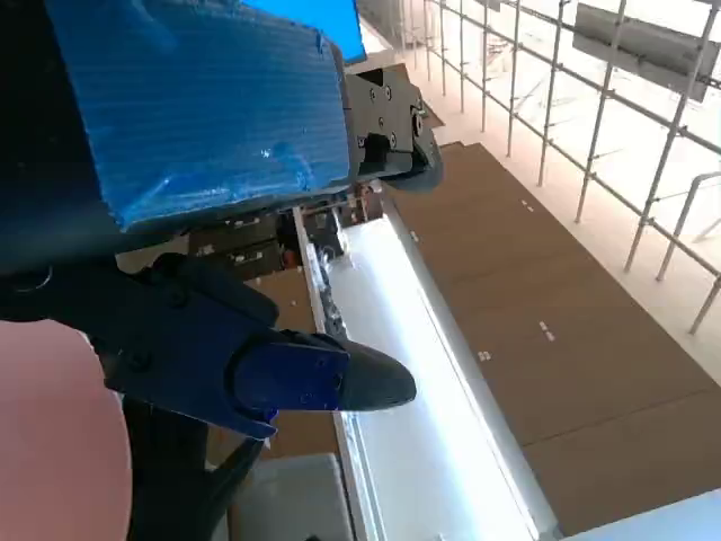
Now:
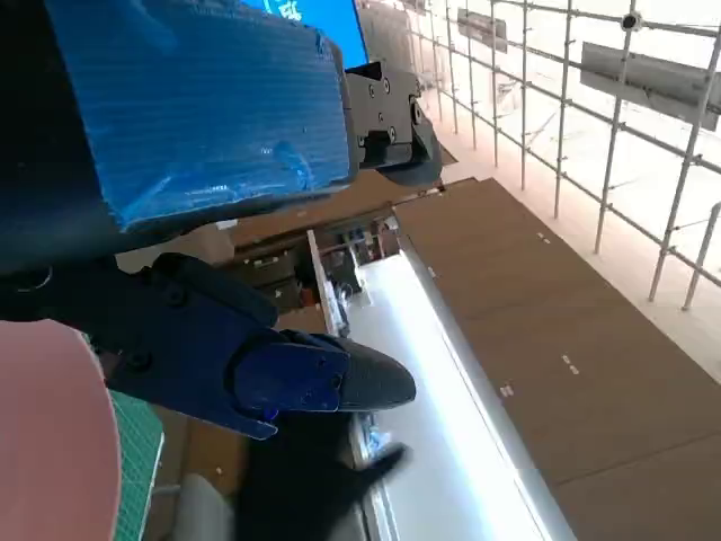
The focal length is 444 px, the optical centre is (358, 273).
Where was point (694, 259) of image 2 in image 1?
[671, 231]
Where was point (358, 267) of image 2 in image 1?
[341, 230]
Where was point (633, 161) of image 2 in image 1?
[620, 130]
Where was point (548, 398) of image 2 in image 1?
[523, 363]
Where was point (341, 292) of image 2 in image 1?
[324, 255]
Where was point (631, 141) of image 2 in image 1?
[619, 109]
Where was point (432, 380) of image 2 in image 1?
[411, 343]
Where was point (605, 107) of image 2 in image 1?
[595, 73]
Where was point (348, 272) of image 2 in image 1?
[331, 235]
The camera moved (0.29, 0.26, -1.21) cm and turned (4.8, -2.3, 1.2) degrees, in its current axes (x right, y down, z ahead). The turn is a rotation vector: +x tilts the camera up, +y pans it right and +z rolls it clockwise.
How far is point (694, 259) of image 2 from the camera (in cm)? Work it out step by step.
Same point in image 1: (671, 231)
Lens distortion: small
Corrected for the turn = (671, 231) rotated by (-4.8, 2.3, -1.2) degrees = (696, 261)
Shift in x = 696 - 694 = 2 px, too small to triangulate
Depth ≈ 249.8 cm
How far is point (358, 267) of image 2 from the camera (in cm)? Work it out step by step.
Same point in image 1: (341, 230)
Lens distortion: small
Corrected for the turn = (341, 230) rotated by (-4.8, 2.3, -1.2) degrees = (358, 268)
Shift in y = 268 - 267 = 1 px, too small to triangulate
Depth ≈ 329.8 cm
